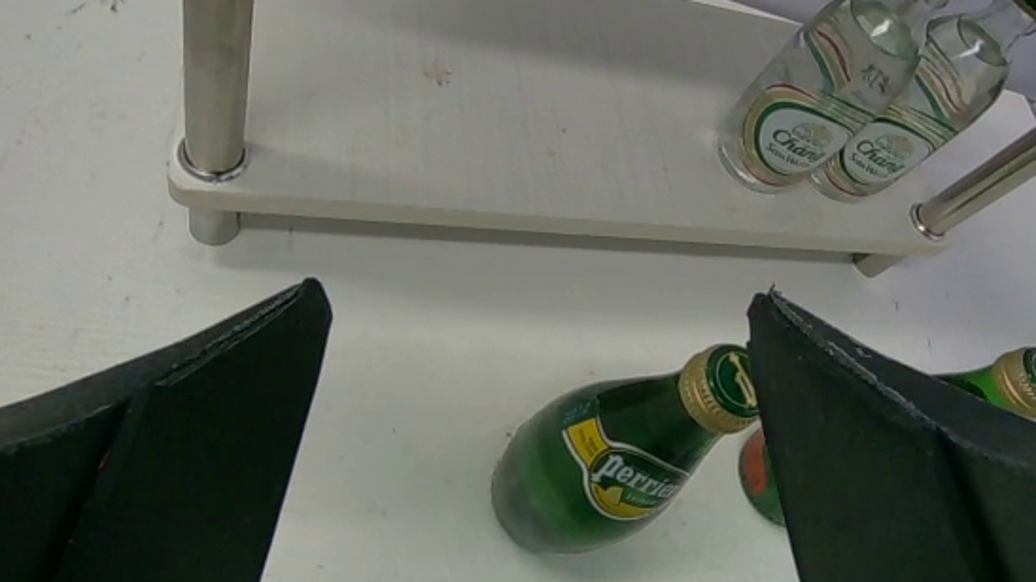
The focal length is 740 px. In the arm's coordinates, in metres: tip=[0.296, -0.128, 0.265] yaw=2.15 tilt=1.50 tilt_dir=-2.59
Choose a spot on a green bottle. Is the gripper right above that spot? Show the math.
Green bottle: at (594, 467)
Spot straight below the gripper: (335, 540)
Offset right in the picture: about 0.079 m
Offset up in the picture: about 0.015 m
Picture right, in the arm's axes = (cos(yaw), sin(yaw)) = (cos(2.15), sin(2.15)) = (-0.547, 0.837)
Picture up, in the arm's axes = (-sin(yaw), cos(yaw)) = (-0.837, -0.547)
Move = offset right * picture right + offset up * picture up = 0.079 * (-0.547, 0.837) + 0.015 * (-0.837, -0.547) = (-0.056, 0.058) m
Target = tip + move = (0.296, -0.128) + (-0.056, 0.058) = (0.240, -0.070) m
Distance to move = sqrt((-0.056)^2 + 0.058^2) = 0.081 m
Lined up (within 0.02 m)? 0.081 >= 0.02, so no
